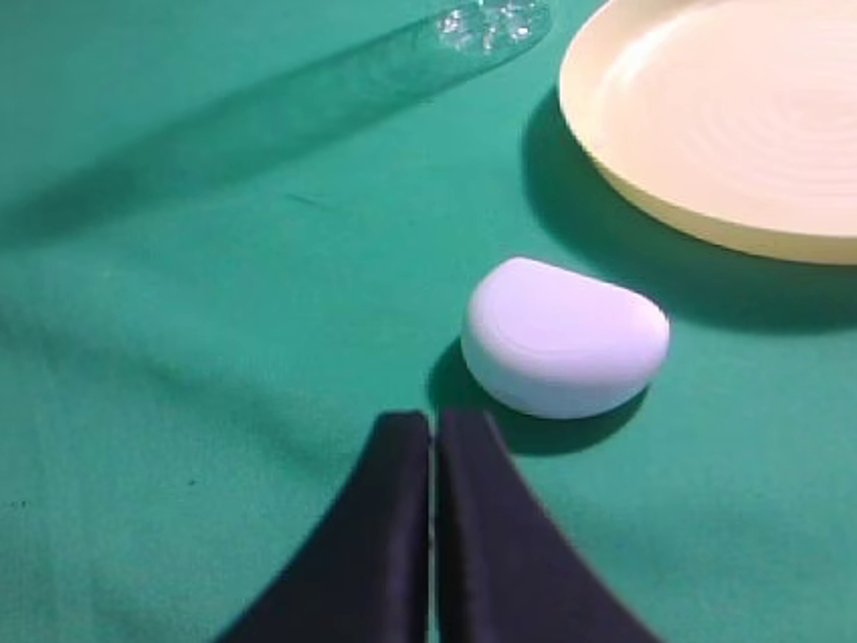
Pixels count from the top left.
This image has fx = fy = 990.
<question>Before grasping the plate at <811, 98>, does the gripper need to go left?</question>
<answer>No.</answer>
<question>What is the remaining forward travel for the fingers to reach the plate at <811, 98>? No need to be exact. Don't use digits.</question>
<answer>Twenty-five centimetres.</answer>
